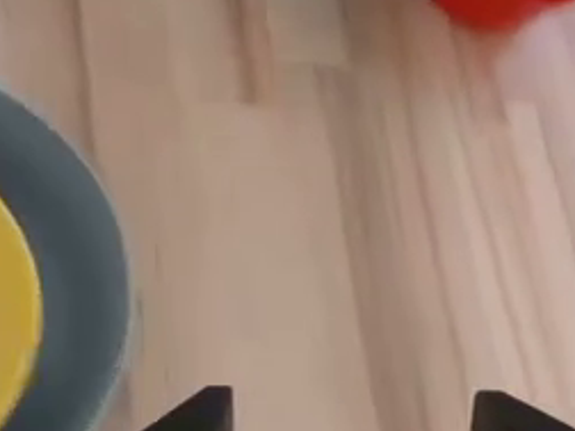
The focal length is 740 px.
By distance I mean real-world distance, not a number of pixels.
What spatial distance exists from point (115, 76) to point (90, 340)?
14.3 centimetres

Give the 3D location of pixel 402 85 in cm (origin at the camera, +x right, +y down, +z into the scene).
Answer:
(6.3, -7.0, 41.6)

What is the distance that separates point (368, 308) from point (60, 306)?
153 mm

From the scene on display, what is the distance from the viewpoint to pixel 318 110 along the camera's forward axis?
388mm

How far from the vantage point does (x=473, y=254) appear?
0.39 m

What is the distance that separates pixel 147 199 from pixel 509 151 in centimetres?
21.5

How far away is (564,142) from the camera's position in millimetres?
451

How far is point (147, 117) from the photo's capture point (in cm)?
35.0

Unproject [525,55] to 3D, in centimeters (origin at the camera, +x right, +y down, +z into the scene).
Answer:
(14.6, -9.7, 46.4)

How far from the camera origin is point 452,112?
0.42 m

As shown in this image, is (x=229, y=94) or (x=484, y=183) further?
(x=484, y=183)

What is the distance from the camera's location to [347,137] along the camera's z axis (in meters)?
0.39

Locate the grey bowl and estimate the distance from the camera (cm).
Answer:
[94, 286], 26.2 cm

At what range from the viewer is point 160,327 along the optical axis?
1.036ft

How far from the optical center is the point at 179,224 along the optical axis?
0.34 m

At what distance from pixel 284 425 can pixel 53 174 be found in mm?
144

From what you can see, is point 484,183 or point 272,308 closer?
point 272,308
